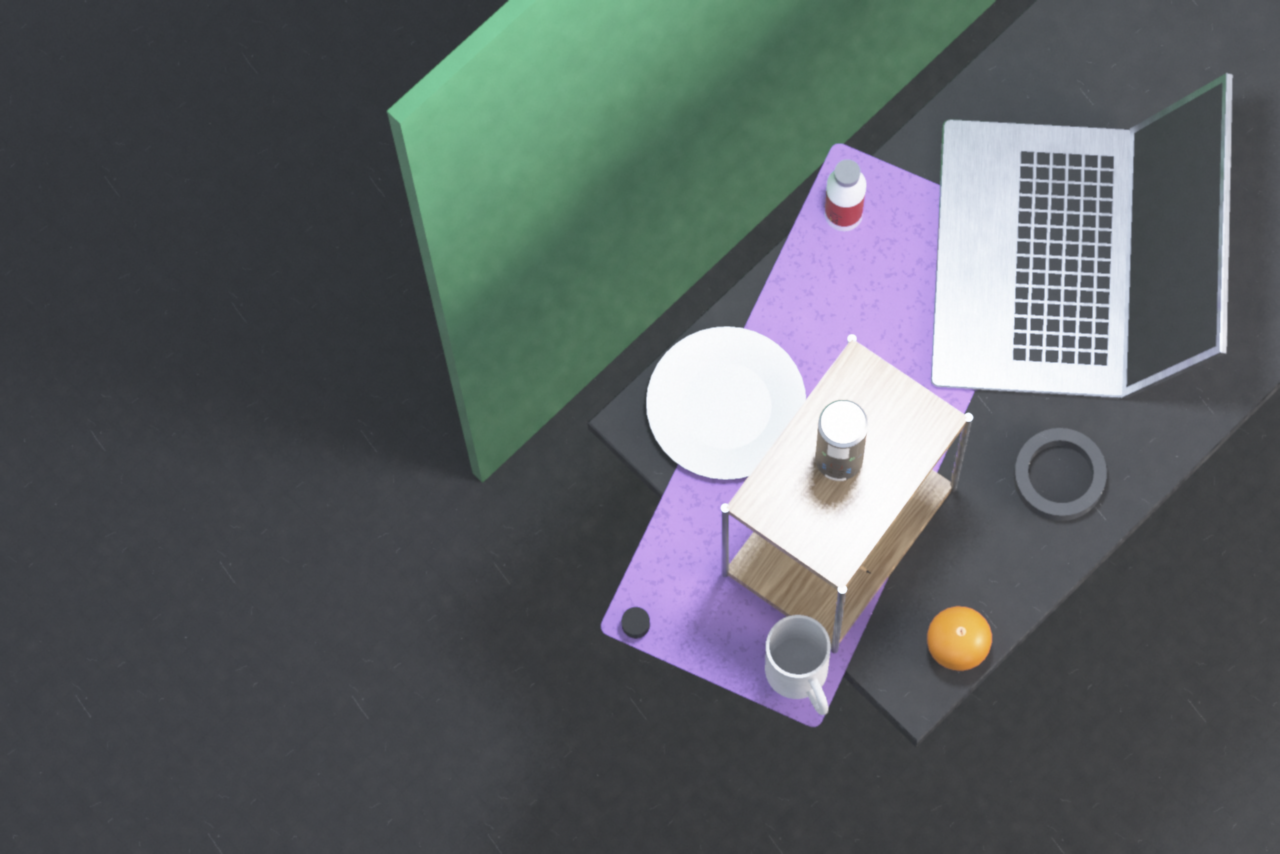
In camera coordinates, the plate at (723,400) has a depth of 4.23 meters.
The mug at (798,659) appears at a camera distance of 4.13 meters.
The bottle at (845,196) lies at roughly 4.19 meters from the camera.
